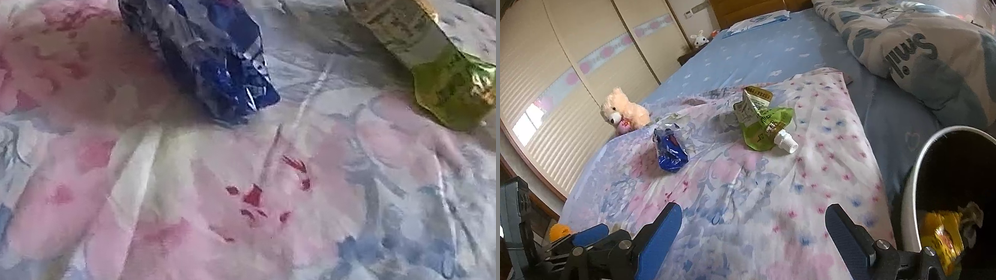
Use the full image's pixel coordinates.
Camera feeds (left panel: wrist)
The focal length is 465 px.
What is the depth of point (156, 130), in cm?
21.7
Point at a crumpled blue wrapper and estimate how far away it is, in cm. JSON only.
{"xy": [195, 45], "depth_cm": 20.7}
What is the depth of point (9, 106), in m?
0.214
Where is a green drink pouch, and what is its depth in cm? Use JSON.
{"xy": [431, 49], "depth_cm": 26.4}
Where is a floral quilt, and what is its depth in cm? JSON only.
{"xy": [109, 237], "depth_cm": 17.9}
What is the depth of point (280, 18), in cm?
29.4
